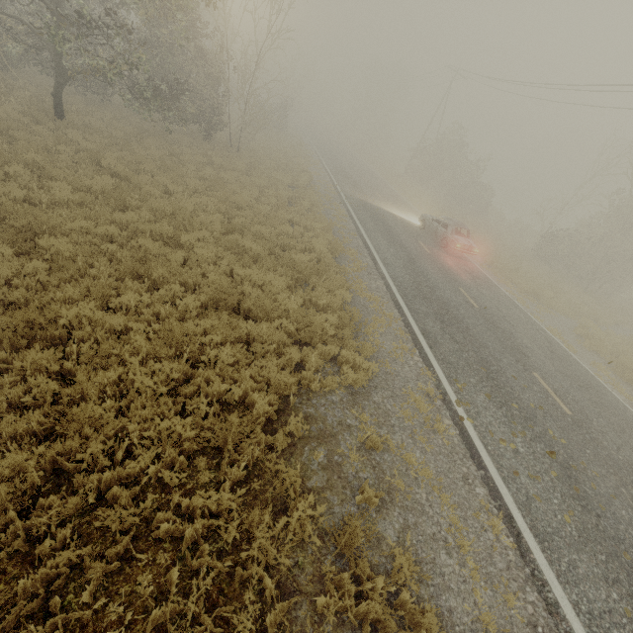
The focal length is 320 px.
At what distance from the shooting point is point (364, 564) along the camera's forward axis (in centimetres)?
388

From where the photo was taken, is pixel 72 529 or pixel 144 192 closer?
pixel 72 529

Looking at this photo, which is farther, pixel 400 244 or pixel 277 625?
pixel 400 244

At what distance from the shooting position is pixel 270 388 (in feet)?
19.7

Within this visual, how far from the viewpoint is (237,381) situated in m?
6.02

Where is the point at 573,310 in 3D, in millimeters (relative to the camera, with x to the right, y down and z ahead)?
(14572, -365, 17969)

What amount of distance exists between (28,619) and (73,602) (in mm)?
351

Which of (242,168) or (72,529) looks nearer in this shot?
(72,529)

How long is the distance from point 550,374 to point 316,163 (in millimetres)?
24578

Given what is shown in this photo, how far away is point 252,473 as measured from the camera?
488 centimetres

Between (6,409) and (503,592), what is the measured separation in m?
7.41

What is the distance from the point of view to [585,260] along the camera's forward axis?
2231cm

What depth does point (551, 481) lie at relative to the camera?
6.25 meters

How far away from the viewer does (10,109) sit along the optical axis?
492 inches

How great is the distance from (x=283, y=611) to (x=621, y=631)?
15.8 ft

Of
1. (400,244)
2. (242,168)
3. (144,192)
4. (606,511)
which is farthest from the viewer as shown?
(242,168)

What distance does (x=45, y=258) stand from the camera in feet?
21.7

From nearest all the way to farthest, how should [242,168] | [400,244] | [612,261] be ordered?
[400,244], [242,168], [612,261]

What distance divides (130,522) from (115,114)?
22.0 metres

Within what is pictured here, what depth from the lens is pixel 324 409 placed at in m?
6.13

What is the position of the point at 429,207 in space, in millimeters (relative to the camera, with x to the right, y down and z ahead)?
(10175, -9820, 28438)

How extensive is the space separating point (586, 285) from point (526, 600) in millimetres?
24335

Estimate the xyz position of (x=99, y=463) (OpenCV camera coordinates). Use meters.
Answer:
(-2.79, 1.89, 4.07)
